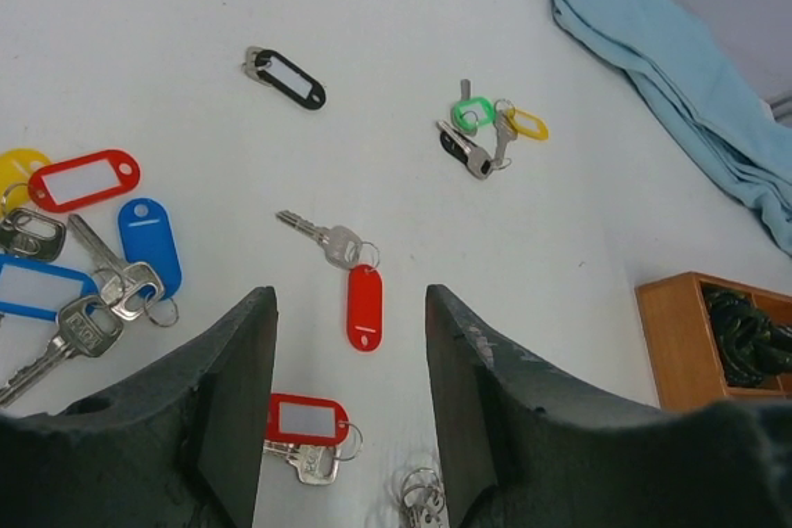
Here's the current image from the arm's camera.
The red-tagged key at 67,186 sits 24 centimeters from the camera.
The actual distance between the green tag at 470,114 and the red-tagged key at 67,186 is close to 28 centimeters.
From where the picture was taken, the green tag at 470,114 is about 41 centimeters away.
